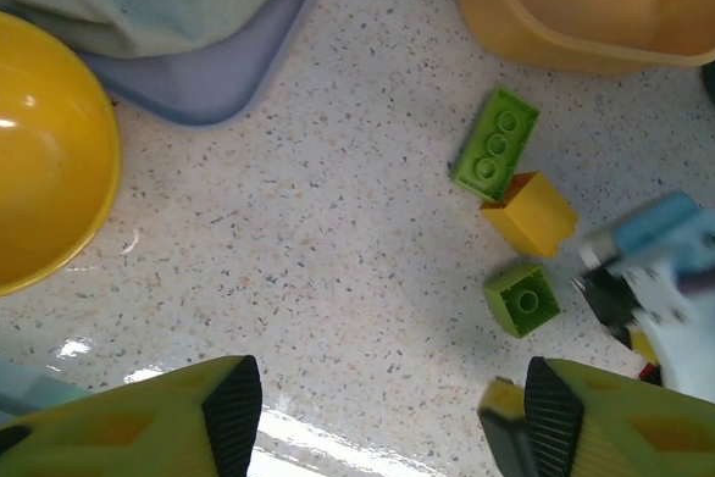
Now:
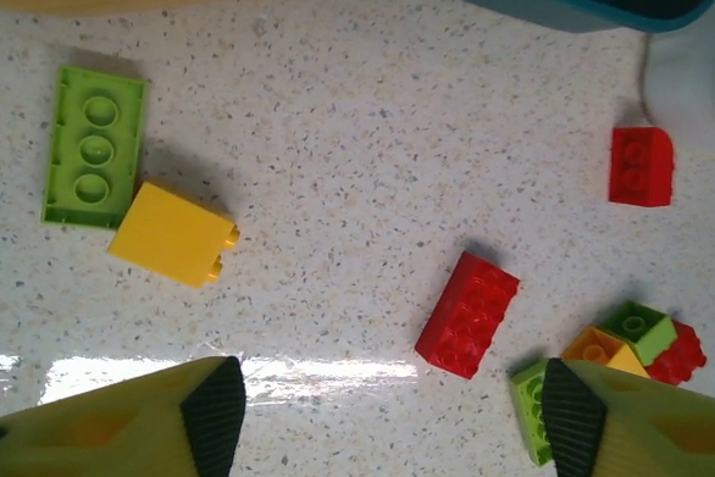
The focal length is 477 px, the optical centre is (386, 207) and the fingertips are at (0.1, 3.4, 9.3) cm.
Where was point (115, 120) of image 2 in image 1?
[514, 129]
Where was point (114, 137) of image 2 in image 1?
[509, 139]
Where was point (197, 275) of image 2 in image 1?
[549, 250]
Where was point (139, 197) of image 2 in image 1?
[531, 182]
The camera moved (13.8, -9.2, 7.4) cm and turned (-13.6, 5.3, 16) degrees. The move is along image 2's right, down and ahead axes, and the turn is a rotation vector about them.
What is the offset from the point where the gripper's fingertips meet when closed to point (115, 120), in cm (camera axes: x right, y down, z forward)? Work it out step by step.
Same point in image 1: (514, 129)
Lens distortion: small
With the camera's turn undone = (514, 129) rotated by (13.6, -5.3, -16) degrees = (432, -19)
Parallax in x = 432 - 115 = 317 px
Pixels from centre = 432 - 386 = 46 px
Depth = (focal length * move right - pixels from centre * move ahead) / parallax = (477 * 13.8 - 46 * 7.4) / 317 = (6582.6 - 340.4) / 317 = 6242.2 / 317 = 19.7 cm
Right of the camera ≈ -11.4 cm
Down from the camera ≈ -3.7 cm
From the fingertips = (right, down, depth) - fingertips = (-11.4, -3.7, 19.7) - (0.1, 3.4, 9.3) = (-11.5, -7.1, 10.4) cm
Would closing now pinch that exact spot? no
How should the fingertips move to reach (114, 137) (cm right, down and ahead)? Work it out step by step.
Same point in image 1: (509, 139)
Lens distortion: small
With the camera's turn undone = (509, 139) rotated by (13.6, -5.3, -16) degrees = (430, -7)
Parallax in x = 430 - 114 = 316 px
Pixels from centre = 430 - 386 = 44 px
Depth = (focal length * move right - pixels from centre * move ahead) / parallax = (477 * 13.8 - 44 * 7.4) / 316 = (6582.6 - 325.6) / 316 = 6257 / 316 = 19.8 cm
Right of the camera ≈ -11.5 cm
Down from the camera ≈ -3.0 cm
From the fingertips = (right, down, depth) - fingertips = (-11.5, -3.0, 19.8) - (0.1, 3.4, 9.3) = (-11.6, -6.4, 10.5) cm
Would closing now pinch that exact spot? no
